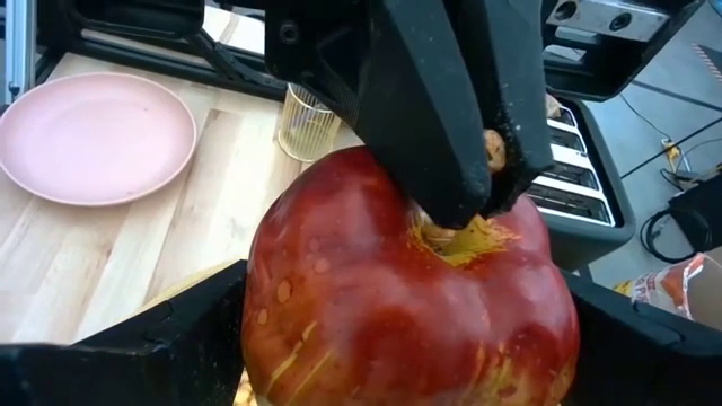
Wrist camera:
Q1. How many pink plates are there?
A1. One.

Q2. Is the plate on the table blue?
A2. No, it's pink.

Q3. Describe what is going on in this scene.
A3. Black gripper fingers are at the stem of a large red apple, which fills much of the view. Behind it is a light wooden table with a pink plate and a ribbed clear glass, and a dark toaster with several slots is to the right. Cables and a plastic bag can be seen beyond the table.

